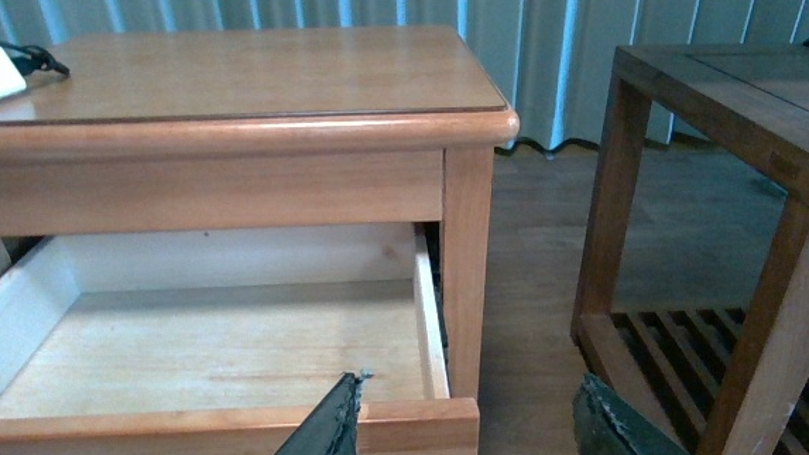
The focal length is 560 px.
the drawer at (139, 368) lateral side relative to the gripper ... left
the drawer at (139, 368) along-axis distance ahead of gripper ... 11.3 in
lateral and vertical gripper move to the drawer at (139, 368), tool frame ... left 9.5 in, down 9.7 in
